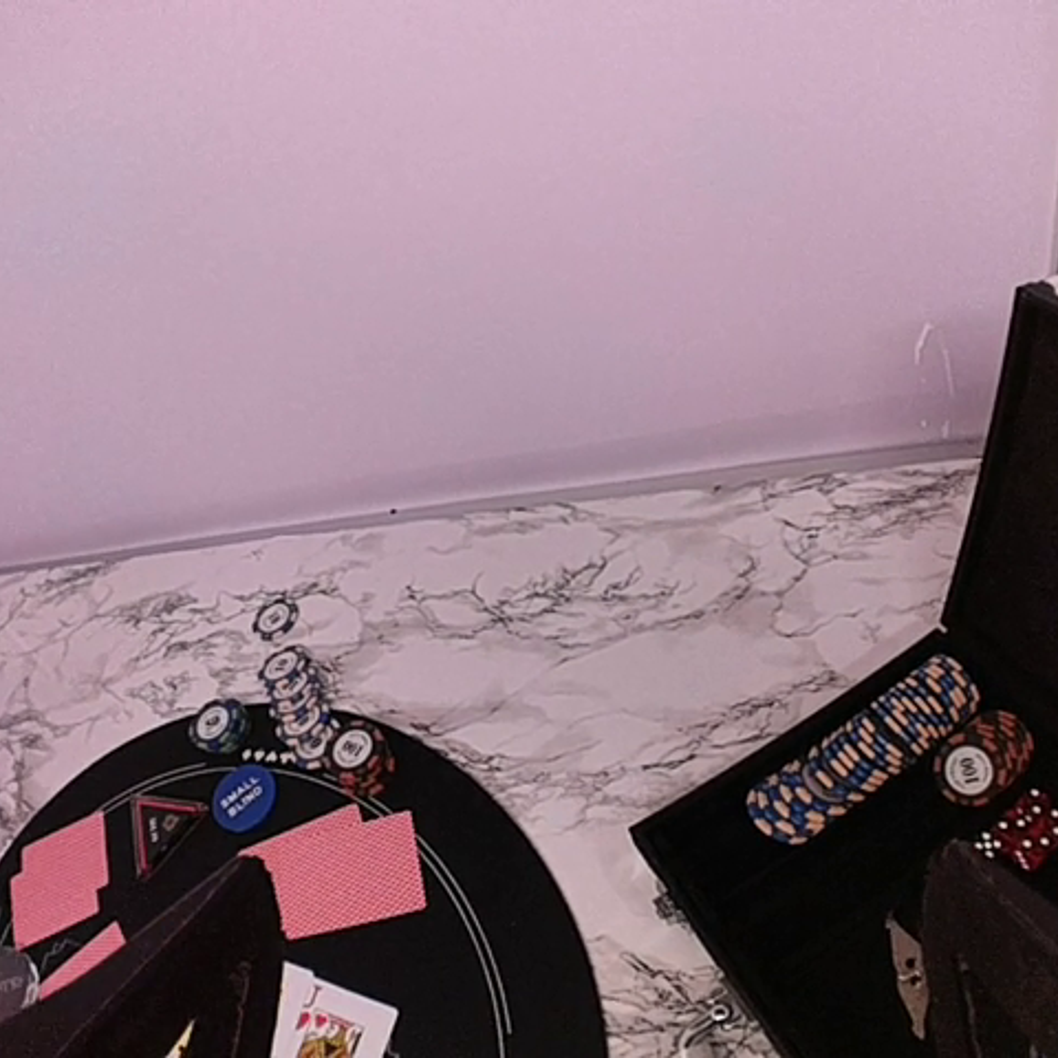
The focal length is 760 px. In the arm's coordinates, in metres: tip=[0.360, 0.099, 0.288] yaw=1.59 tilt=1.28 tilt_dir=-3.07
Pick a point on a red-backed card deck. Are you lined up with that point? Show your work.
Red-backed card deck: pixel (342, 871)
Where the gripper would land if lowered straight down: below the picture
Error right in the picture ~ -0.199 m
Error up in the picture ~ 0.116 m
Picture right, in the arm's axes = (cos(yaw), sin(yaw)) = (cos(1.59), sin(1.59)) = (-0.019, 1.000)
Picture up, in the arm's axes = (-sin(yaw), cos(yaw)) = (-1.000, -0.019)
Move = error right * picture right + error up * picture up = -0.199 * (-0.019, 1.000) + 0.116 * (-1.000, -0.019) = (-0.112, -0.201) m
New position = tip + move = (0.360, 0.099) + (-0.112, -0.201) = (0.248, -0.102) m
Length of the move = sqrt((-0.112)**2 + (-0.201)**2) = 0.230 m
Lined up (within 0.02 m)? 0.230 >= 0.02, so no
